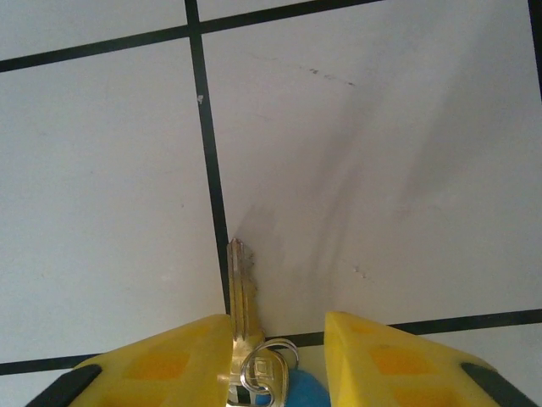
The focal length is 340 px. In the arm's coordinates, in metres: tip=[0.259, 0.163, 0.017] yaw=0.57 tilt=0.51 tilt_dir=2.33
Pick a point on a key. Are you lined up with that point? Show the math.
Key: at (241, 288)
Going straight down, the gripper lands at: (281, 319)
Offset right in the picture ≈ -0.012 m
Offset up in the picture ≈ 0.010 m
Picture right, in the arm's axes = (cos(yaw), sin(yaw)) = (cos(0.57), sin(0.57)) = (0.842, 0.540)
Picture up, in the arm's axes = (-sin(yaw), cos(yaw)) = (-0.540, 0.842)
Move = offset right * picture right + offset up * picture up = -0.012 * (0.842, 0.540) + 0.010 * (-0.540, 0.842) = (-0.016, 0.002) m
Target = tip + move = (0.259, 0.163) + (-0.016, 0.002) = (0.243, 0.165) m
Length of the move = sqrt((-0.016)^2 + 0.002^2) = 0.016 m
Lined up (within 0.02 m)? 0.016 < 0.02, so yes
